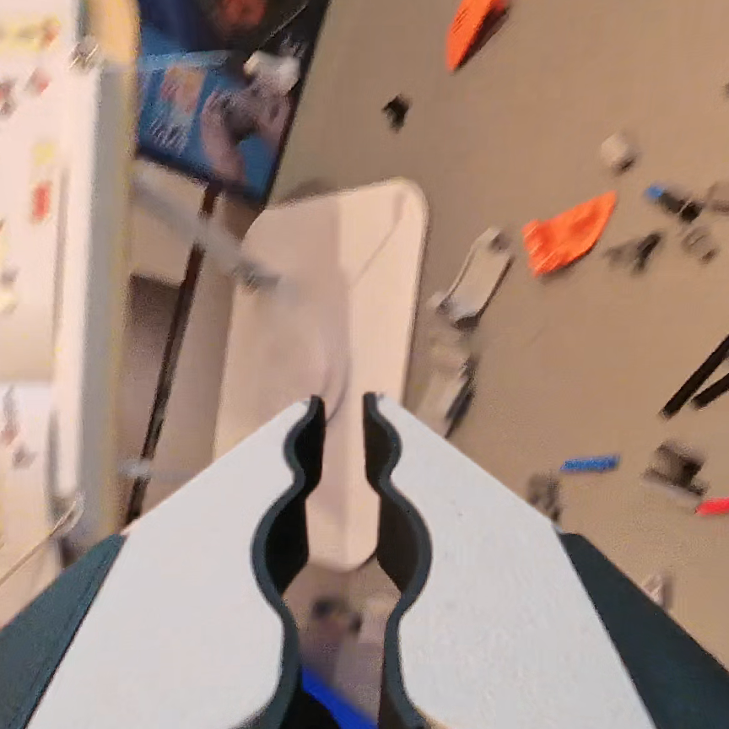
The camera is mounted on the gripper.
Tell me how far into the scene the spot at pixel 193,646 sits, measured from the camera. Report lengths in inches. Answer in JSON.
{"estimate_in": 2.9}
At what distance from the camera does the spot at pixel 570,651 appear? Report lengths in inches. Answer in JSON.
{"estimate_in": 2.9}
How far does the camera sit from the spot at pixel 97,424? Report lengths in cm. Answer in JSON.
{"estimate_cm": 27.7}
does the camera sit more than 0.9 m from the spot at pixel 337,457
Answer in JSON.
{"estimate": false}
